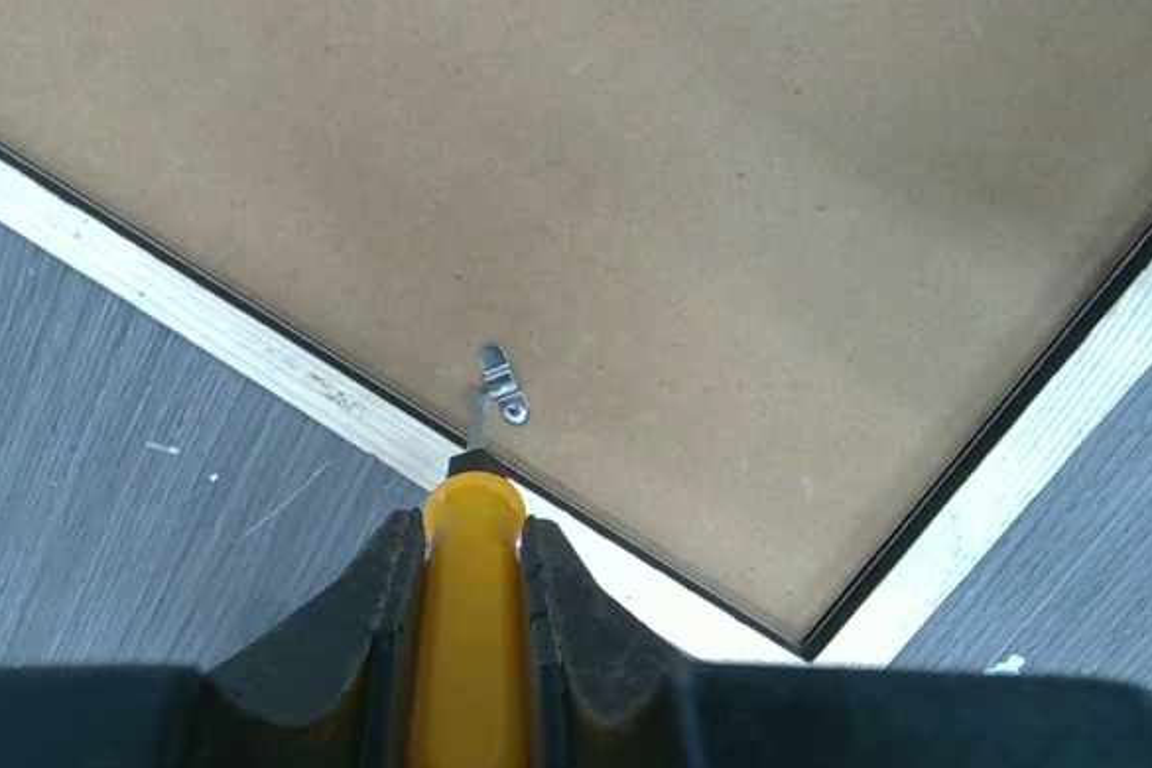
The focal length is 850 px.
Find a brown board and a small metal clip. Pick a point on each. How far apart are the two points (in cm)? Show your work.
Brown board: pixel (768, 180), depth ≈ 19.8 cm
Small metal clip: pixel (503, 390), depth ≈ 22.3 cm
Offset in the image plane ≈ 7.8 cm
Depth offset = 22.3 - 19.8 = 2.5 cm
Straight-line distance = √(offset in the image plane² + depth offset²) = √(7.8² + 2.5²) = 8.2 cm
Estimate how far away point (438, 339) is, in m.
0.222
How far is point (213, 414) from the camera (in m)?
0.248
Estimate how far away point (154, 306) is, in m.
0.224
